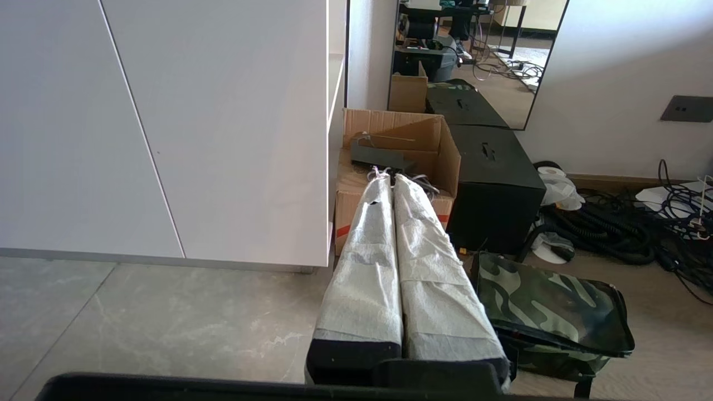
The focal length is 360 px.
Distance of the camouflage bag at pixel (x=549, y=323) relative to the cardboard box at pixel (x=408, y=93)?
About 926 mm.
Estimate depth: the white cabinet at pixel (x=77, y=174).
About 756 mm.
